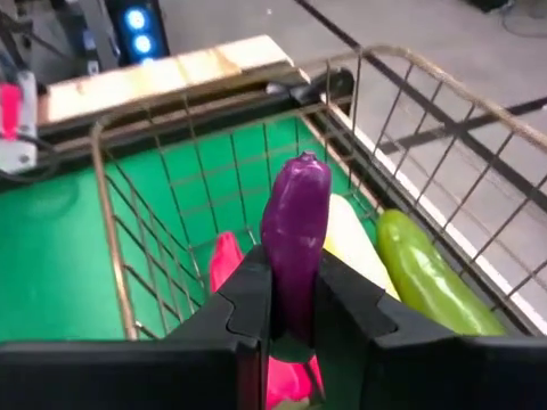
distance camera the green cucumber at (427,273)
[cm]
23.9 cm
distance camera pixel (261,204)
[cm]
32.3 cm
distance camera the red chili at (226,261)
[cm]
24.4 cm
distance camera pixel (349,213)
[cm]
27.3 cm
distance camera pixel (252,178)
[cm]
34.5 cm
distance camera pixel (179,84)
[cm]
44.8 cm
